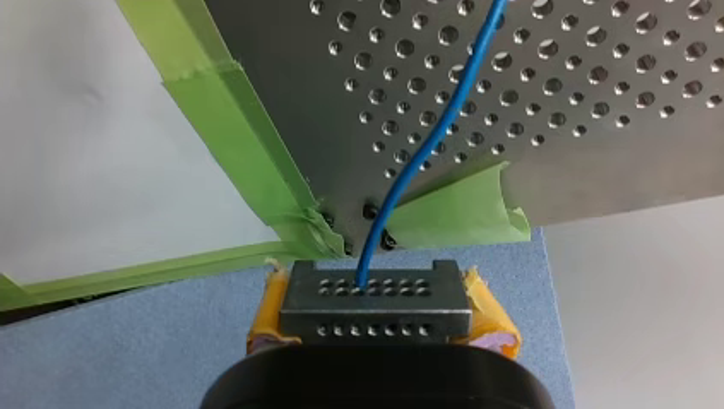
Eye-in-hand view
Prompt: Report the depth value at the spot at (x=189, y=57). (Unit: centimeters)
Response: 25.2cm

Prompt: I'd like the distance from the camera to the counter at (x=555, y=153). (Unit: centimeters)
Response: 27.7cm

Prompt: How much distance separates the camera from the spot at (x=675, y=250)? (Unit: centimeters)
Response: 40.4cm

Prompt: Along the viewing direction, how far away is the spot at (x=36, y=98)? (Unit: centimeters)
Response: 28.0cm

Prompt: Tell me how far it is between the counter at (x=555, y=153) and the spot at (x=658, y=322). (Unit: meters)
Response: 0.295m

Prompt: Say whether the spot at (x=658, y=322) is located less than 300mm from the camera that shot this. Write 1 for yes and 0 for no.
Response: 0

